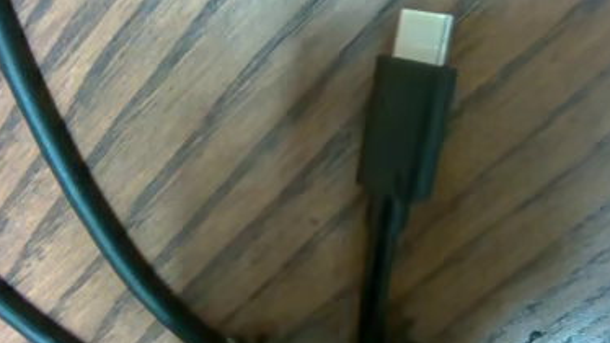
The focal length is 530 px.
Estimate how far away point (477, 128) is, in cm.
8.3
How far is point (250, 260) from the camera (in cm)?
9.6
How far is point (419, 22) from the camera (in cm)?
7.8
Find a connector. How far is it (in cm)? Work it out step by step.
Pixel: (413, 87)
Edge pixels: (391, 197), (427, 14)
Span in the image = √((427 − 391)² + (197 − 14)²) = 187 px
Actual span ≈ 2.8 cm
Depth = focal length × actual span / span in the image = 530 × 2.8 / 187 = 7.9 cm
